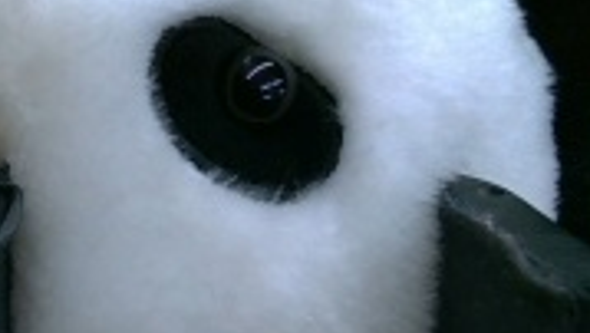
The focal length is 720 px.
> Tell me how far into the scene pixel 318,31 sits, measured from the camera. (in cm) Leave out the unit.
10.8
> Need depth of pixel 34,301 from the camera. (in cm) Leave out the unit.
8.9
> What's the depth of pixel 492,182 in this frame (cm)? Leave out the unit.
10.0
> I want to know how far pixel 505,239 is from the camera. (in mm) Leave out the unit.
84
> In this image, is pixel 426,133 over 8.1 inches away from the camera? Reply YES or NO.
NO
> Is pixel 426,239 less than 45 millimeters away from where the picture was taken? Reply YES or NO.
NO
